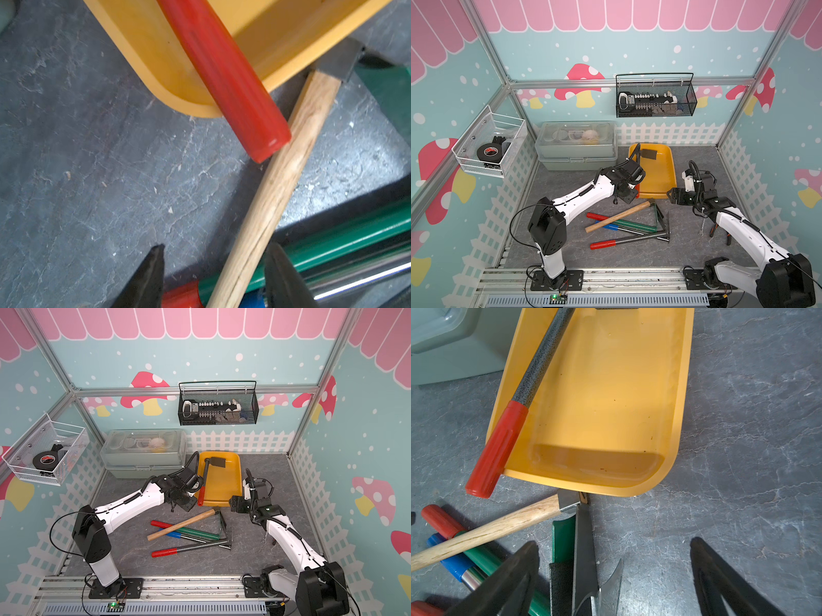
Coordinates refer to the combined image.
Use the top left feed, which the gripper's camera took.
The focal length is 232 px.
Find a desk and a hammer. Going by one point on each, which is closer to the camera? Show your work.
Desk: pixel (22, 181), depth ≈ 24.4 cm
Hammer: pixel (270, 188), depth ≈ 18.6 cm
Comparison: 18.6 < 24.4
Answer: hammer
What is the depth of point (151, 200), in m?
0.233
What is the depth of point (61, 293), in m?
0.252
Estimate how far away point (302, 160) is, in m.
0.183
